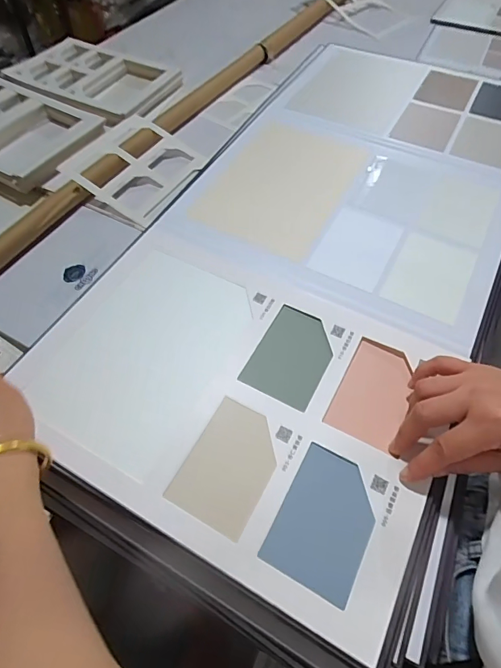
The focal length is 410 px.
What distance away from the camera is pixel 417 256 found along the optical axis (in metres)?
0.466

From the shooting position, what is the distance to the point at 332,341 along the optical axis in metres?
0.403

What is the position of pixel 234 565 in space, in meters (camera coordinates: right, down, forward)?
(-0.012, 0.172, 0.302)

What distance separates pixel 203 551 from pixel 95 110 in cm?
101.9

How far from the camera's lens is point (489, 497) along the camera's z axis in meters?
0.360

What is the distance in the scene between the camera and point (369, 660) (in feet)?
0.891

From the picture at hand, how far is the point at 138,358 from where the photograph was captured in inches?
15.33

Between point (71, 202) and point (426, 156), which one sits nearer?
point (426, 156)

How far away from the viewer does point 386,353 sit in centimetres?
39.9

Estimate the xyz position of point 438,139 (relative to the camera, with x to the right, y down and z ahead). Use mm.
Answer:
(294, -304, 634)

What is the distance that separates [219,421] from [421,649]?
22.2 cm

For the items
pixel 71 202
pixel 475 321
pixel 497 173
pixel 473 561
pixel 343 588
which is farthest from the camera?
pixel 71 202

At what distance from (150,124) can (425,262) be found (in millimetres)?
762

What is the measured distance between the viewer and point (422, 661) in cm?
28.7

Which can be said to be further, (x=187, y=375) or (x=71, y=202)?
(x=71, y=202)

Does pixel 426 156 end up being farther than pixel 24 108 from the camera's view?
No

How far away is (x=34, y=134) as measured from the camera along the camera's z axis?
3.074 feet

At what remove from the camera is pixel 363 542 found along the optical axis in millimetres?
312

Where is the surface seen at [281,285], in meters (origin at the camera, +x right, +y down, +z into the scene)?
(0.034, -0.052, 0.442)

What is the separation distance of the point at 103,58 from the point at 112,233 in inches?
26.70

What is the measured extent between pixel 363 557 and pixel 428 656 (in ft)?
0.269

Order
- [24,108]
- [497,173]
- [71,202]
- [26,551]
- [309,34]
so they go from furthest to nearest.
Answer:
[309,34], [24,108], [71,202], [497,173], [26,551]

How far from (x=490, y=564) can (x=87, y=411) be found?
0.342 meters
